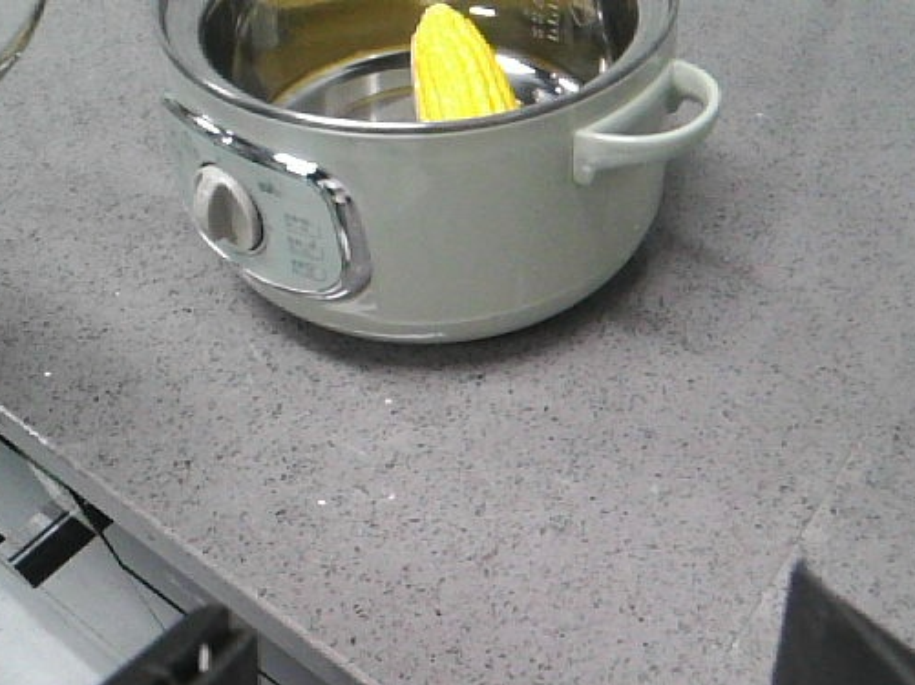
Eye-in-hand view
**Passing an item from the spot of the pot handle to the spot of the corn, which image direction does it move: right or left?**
left

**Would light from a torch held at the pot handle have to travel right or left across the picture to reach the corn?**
left

